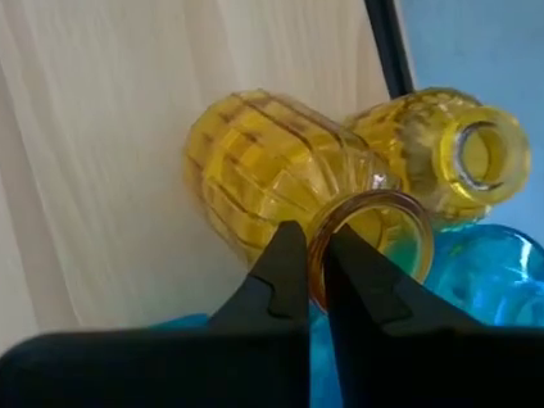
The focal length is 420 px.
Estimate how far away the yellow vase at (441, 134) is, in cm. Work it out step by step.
Actual size ≈ 5.5 cm
Edge pixels: (407, 96), (501, 202)
Size in pixels = sqrt((501 - 407)^2 + (202 - 96)^2) = 142 px
Distance from the camera = focal length * actual size / size in pixels = 420 * 5.5 / 142 = 16.3 cm
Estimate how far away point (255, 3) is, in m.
0.231
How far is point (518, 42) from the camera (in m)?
1.318
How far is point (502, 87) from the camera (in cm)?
129.8
